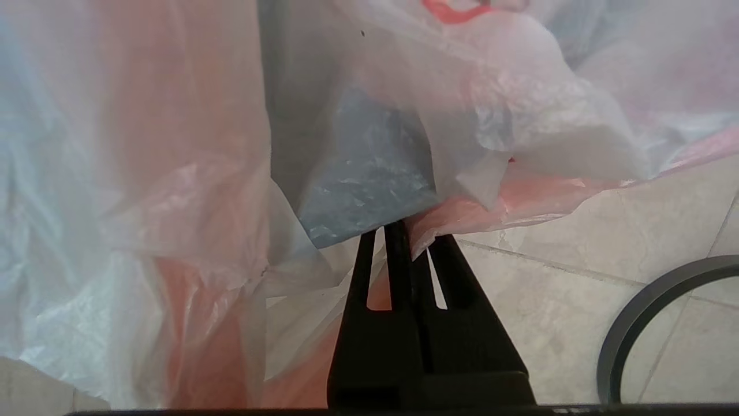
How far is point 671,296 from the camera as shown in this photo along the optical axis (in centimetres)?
35.7

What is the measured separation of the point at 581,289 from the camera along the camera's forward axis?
0.374 meters

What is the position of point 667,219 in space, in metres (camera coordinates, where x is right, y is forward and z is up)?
(0.292, 0.355, -0.008)

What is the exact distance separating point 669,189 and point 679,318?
0.142 m

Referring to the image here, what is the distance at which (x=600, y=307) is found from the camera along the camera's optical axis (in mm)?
379

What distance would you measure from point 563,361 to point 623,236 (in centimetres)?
14.7

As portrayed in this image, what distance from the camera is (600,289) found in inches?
14.72

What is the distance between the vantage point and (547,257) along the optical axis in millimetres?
364

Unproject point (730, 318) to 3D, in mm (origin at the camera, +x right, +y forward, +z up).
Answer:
(379, 381, -112)

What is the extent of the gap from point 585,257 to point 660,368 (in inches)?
6.39

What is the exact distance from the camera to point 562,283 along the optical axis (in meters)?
0.371

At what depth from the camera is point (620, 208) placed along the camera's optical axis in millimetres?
352

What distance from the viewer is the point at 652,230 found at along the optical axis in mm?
358

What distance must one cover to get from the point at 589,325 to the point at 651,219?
0.404ft

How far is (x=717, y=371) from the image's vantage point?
1.301 ft

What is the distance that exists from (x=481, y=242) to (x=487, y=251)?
1.0 centimetres

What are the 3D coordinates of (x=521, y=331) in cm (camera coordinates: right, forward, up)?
(16.0, 38.5, -12.6)

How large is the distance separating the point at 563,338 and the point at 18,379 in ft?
1.896
